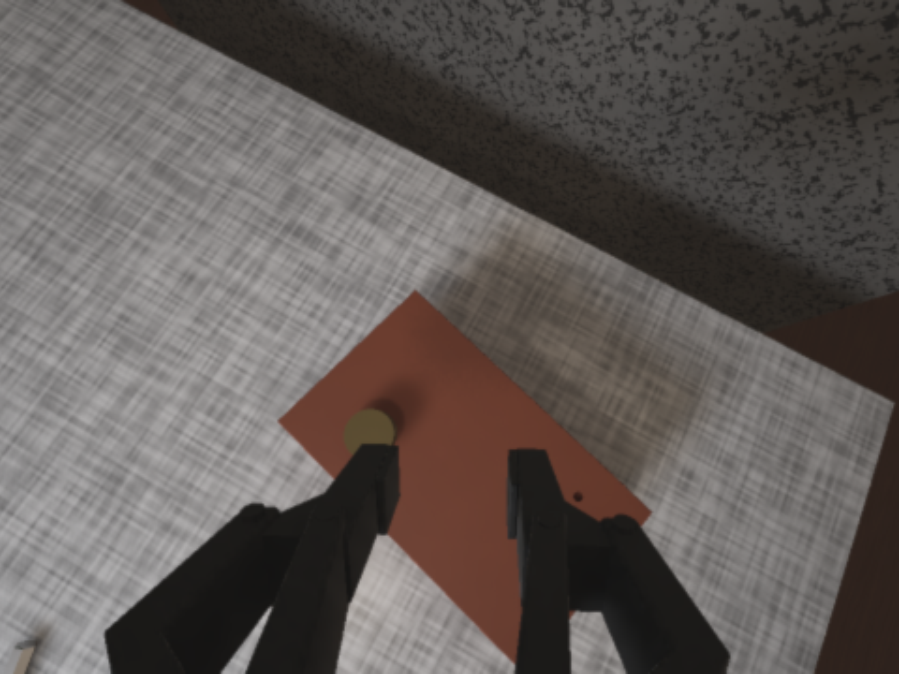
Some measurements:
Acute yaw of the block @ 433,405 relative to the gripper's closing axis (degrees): 41
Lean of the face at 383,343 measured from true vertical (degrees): 90
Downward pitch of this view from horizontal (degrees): 78
